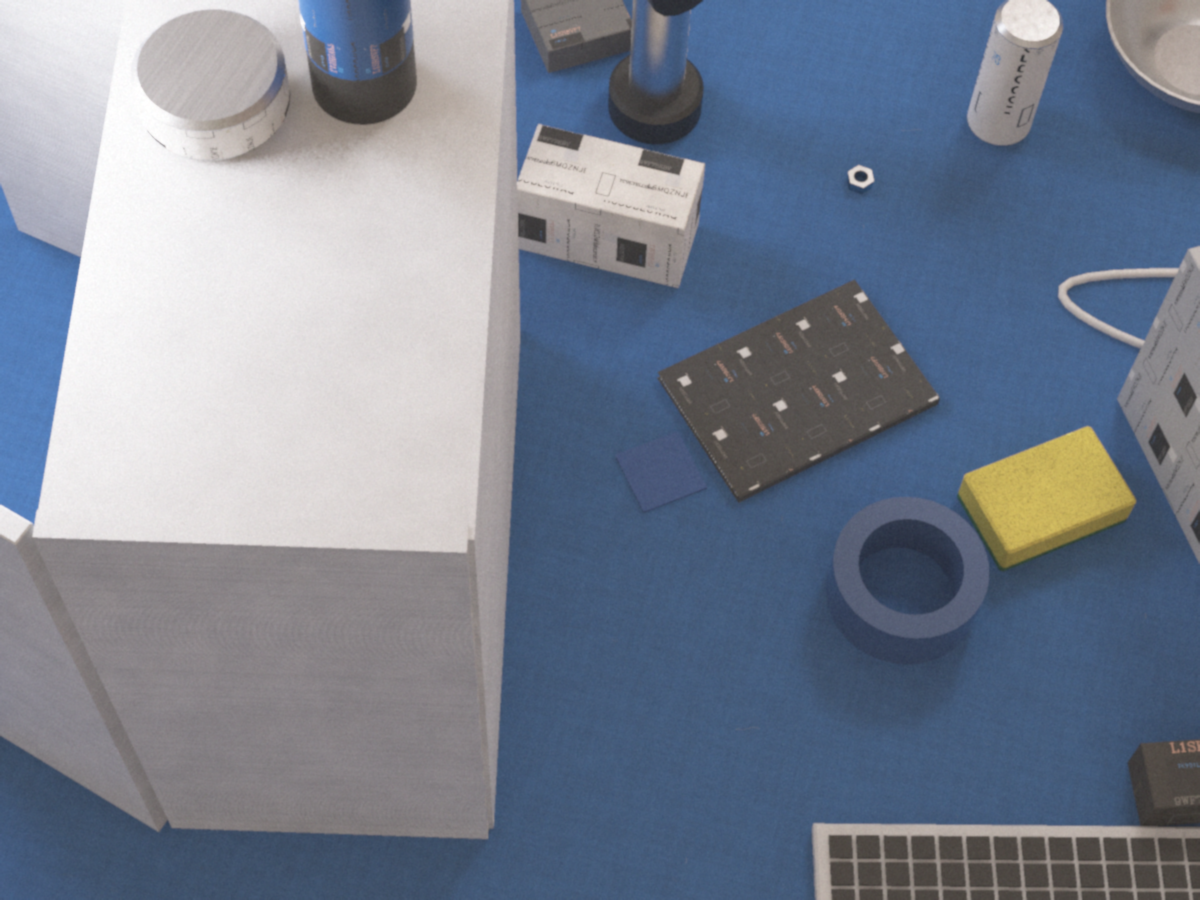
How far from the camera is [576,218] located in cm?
165.3

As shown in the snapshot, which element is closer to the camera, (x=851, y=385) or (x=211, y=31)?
(x=211, y=31)

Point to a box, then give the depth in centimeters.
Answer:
(608, 205), 163.5 centimeters

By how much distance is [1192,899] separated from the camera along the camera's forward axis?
1.457 m

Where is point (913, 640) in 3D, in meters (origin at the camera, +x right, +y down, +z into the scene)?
(0.222, 0.135, 1.511)

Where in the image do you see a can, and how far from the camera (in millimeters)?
[210, 84], 1170 millimeters

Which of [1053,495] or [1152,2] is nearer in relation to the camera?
[1053,495]

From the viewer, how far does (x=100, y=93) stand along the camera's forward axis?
1.464 metres

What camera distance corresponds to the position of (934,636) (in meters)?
1.508

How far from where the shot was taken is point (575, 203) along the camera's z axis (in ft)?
5.367

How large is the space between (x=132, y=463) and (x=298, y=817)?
430 mm

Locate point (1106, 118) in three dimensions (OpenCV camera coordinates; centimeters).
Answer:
(42.4, -27.7, 178.9)

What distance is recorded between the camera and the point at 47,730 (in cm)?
140.2

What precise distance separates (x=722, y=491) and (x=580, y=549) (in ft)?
0.387

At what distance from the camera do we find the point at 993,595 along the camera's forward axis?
5.175 ft

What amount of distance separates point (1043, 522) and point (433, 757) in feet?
1.662

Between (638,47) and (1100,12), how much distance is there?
1.422 feet

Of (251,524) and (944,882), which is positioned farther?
(944,882)

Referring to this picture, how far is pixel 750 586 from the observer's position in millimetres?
1576
